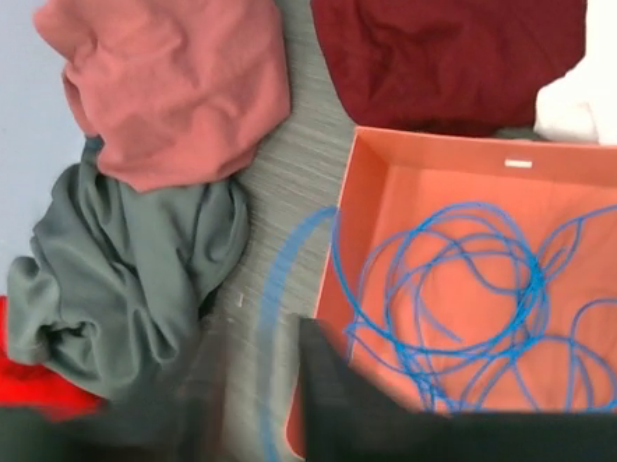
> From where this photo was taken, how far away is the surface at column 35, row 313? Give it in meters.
0.401
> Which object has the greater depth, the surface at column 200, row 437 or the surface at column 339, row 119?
surface at column 339, row 119
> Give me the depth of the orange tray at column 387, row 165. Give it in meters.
0.376
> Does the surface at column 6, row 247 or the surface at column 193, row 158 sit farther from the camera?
surface at column 6, row 247
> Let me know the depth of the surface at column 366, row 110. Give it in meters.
0.393
